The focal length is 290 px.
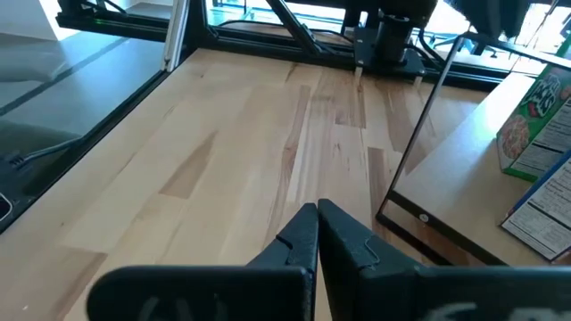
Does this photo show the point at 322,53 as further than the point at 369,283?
Yes

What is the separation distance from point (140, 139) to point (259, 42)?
32.0 centimetres

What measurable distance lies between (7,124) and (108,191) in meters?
0.191

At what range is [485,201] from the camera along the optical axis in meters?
0.256

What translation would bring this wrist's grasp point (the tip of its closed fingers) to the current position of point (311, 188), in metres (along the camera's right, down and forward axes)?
(0.012, 0.011, 0.203)

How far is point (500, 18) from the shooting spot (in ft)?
0.726

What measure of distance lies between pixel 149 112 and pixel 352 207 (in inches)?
11.50

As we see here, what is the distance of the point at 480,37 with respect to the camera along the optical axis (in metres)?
0.161

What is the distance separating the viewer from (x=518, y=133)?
0.291m

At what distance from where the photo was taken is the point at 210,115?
395 mm

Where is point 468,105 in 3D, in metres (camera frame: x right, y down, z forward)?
(0.297, -0.093, 0.479)

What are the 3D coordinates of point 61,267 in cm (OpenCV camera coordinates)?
(-18.1, 8.3, 22.5)

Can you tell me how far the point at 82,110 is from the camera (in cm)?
38.1

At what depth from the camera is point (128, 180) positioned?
0.297 meters

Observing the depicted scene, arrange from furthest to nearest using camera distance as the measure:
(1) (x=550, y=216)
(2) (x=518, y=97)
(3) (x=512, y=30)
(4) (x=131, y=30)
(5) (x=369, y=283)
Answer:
1. (4) (x=131, y=30)
2. (2) (x=518, y=97)
3. (3) (x=512, y=30)
4. (1) (x=550, y=216)
5. (5) (x=369, y=283)

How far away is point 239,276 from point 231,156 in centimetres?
31.0

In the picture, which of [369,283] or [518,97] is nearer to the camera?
[369,283]

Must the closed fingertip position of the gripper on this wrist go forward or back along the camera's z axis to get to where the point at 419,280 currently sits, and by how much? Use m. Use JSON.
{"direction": "back", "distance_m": 0.073}

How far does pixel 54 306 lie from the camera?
20.4 centimetres

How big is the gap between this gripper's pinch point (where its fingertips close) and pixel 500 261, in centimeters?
18.7

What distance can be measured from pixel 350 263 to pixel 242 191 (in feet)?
0.799

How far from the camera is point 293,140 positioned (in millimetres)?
371

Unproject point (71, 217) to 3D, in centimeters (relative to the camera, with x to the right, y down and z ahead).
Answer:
(-19.8, 5.1, 25.9)

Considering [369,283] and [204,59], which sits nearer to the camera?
[369,283]

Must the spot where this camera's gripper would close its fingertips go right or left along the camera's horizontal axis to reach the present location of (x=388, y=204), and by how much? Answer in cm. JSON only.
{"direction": "right", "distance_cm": 8.6}

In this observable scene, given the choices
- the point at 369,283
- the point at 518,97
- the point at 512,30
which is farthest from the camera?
the point at 518,97

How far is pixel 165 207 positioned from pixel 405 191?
224 millimetres
